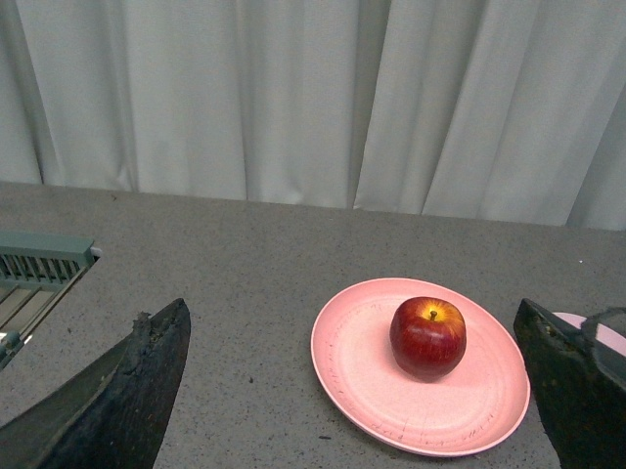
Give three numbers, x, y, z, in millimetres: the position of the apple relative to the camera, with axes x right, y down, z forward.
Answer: 111, 89, 379
